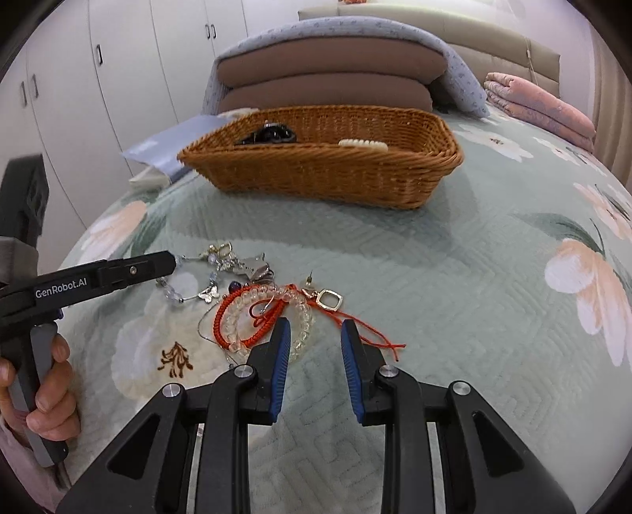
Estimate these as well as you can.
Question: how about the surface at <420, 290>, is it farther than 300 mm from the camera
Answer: No

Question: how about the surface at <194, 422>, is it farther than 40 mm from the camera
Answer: Yes

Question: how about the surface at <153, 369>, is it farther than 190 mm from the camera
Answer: No

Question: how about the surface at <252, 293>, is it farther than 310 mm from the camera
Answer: No

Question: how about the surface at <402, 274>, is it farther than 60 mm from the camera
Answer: Yes

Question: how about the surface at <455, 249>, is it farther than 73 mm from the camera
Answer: Yes

